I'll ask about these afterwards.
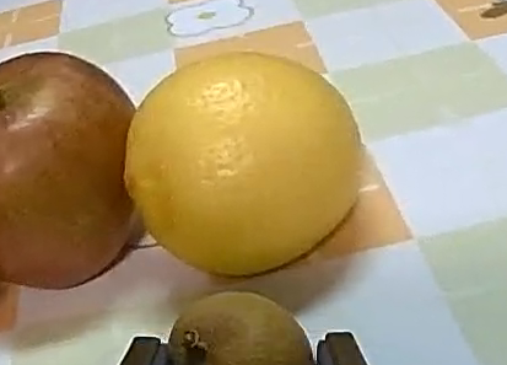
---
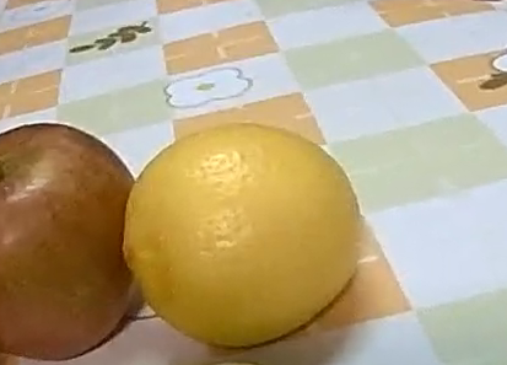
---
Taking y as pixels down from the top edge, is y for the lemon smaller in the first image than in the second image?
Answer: Yes
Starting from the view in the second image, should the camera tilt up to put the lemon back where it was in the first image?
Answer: No
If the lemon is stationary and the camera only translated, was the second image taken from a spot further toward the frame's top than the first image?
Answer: Yes
